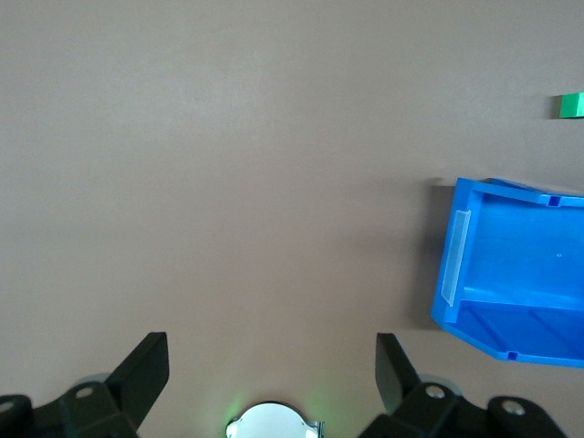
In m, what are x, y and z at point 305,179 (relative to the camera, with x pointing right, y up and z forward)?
(0.017, 0.071, 0.576)

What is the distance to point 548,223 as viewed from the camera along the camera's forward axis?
55.8 centimetres

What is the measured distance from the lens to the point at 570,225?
1.824 feet

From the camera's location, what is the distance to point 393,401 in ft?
0.402

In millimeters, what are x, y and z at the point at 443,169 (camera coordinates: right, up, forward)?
(235, 85, 557)

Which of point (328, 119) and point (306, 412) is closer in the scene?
point (328, 119)

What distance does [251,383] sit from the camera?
0.675 m

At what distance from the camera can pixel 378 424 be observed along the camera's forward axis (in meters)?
0.084

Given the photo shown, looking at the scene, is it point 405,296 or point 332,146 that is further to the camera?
point 405,296

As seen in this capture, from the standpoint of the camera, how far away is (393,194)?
57.2cm

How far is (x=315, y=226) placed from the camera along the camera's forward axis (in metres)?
0.593

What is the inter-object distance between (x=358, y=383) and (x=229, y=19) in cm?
65.6

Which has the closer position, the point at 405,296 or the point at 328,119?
the point at 328,119

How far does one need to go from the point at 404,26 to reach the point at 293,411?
0.686m

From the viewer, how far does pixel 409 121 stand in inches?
21.41

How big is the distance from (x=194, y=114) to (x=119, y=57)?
0.145m

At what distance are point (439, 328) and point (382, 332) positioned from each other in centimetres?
9.9

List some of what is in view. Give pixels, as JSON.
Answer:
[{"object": "green cube", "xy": [571, 104]}, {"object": "large blue bin", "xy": [510, 196]}]
